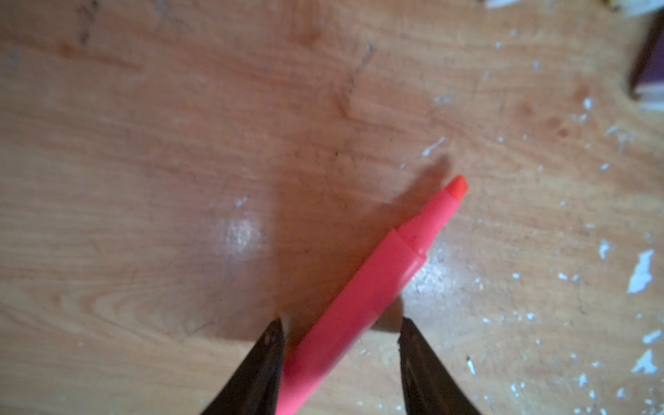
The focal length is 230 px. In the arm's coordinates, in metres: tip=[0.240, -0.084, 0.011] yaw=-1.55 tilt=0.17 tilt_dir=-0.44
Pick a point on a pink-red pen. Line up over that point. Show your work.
Pink-red pen: pixel (359, 298)
Where the gripper would land: (335, 334)
Offset right in the image ≈ 0.007 m
Offset up in the image ≈ 0.022 m
Image right, in the arm's axes = (cos(yaw), sin(yaw)) = (cos(-1.55), sin(-1.55)) = (0.021, -1.000)
Image up, in the arm's axes = (-sin(yaw), cos(yaw)) = (1.000, 0.021)
Move = offset right × image right + offset up × image up = 0.007 × (0.021, -1.000) + 0.022 × (1.000, 0.021) = (0.022, -0.007) m
New position = tip + move = (0.240, -0.084) + (0.022, -0.007) = (0.262, -0.091) m
Length of the move = √(0.022² + (-0.007)²) = 0.023 m
Lined up to begin with (within 0.02 m)? 0.023 ≥ 0.02, so no
